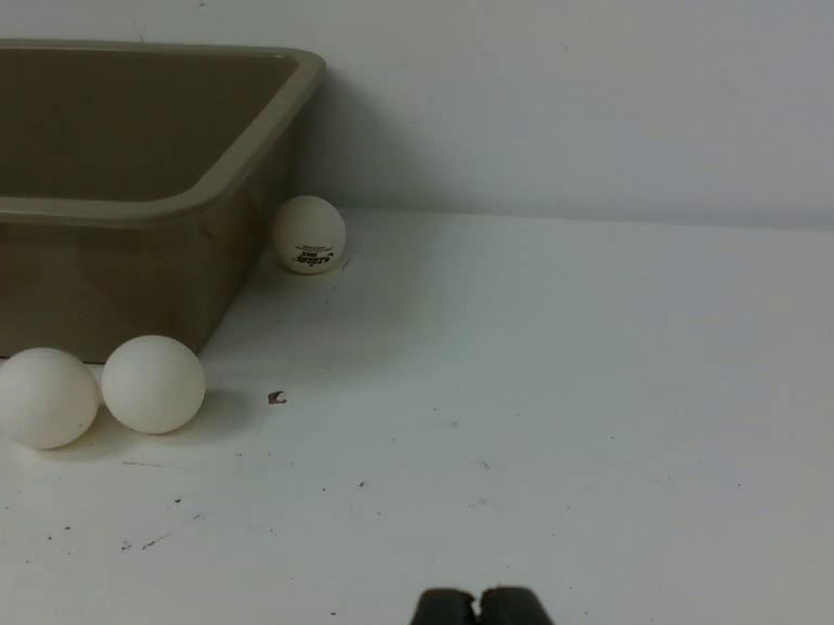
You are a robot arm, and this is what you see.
(1) Which is nearest the camera out of the worktop and the printed ball? Reply in plain English.
Solution: Pretty sure it's the worktop.
(2) Edge to edge, how wide is the printed ball? Reply in plain English.
Solution: I'd say 1.6 inches.
(3) How much is the distance from the worktop @ [706, 456] to the bin @ [3, 283]? Reply in plain English.
Solution: ~11.9 inches
